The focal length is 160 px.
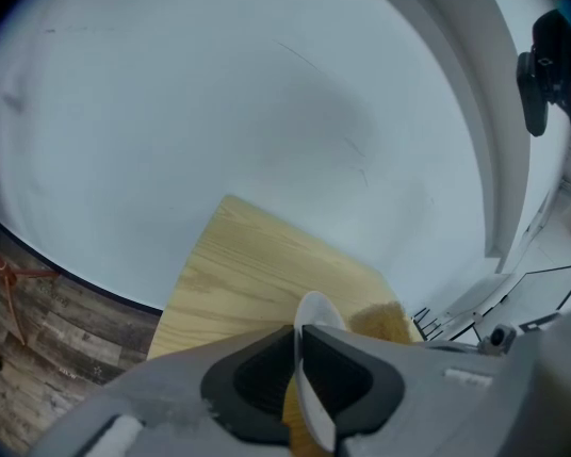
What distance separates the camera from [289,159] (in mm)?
323

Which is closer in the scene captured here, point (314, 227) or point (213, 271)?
point (213, 271)

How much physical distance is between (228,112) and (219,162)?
0.097 metres

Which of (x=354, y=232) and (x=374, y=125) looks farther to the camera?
(x=354, y=232)

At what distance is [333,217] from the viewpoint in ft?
1.365

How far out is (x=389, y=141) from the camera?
31.5cm

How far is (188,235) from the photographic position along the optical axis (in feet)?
1.247

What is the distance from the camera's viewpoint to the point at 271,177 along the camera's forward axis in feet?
1.110

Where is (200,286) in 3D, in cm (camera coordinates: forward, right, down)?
(16.0, -9.4, 6.2)

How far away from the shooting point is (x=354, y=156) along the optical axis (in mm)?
332

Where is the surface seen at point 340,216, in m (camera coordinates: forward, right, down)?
(0.417, 0.146, -0.033)

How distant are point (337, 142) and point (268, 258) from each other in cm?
27.4

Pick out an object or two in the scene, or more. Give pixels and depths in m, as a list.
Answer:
- wall (268, 96): 0.251 m

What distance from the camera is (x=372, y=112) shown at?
0.914ft

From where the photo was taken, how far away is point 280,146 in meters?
0.306

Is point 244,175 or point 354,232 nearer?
point 244,175

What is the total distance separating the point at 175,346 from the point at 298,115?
1.251ft

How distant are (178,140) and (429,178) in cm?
64.7
